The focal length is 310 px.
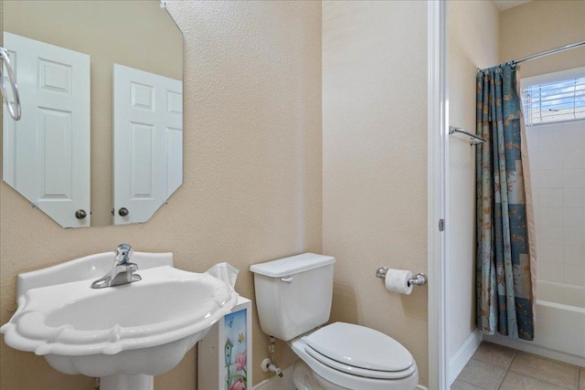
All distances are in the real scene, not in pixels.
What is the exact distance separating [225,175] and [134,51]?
1.97ft

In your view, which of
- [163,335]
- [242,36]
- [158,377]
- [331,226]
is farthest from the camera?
[331,226]

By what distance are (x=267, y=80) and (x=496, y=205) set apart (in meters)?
1.82

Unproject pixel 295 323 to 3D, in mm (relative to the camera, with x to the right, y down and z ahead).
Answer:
(16, 631, 1504)

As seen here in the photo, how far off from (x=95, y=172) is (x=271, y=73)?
995 mm

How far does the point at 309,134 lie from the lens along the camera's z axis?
1888 millimetres

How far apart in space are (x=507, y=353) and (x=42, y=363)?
2.63 meters

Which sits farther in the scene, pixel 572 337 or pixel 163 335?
pixel 572 337

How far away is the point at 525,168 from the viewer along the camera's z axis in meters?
2.13

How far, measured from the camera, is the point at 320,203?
6.41ft

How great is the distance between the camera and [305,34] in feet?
6.10

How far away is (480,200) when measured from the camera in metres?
2.25

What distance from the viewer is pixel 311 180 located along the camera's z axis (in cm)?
189

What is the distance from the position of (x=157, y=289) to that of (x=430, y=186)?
4.22 feet

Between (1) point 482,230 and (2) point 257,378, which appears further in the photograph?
(1) point 482,230

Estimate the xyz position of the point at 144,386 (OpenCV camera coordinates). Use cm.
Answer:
(-41, 53, 85)

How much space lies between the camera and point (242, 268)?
1.51m

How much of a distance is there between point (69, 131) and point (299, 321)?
1244 millimetres

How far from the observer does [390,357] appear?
1.25 m

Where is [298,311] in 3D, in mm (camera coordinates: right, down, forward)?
(29, 577, 1514)

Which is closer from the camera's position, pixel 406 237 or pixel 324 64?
pixel 406 237

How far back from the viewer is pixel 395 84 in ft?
5.47

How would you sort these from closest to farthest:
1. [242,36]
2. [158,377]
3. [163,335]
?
[163,335]
[158,377]
[242,36]
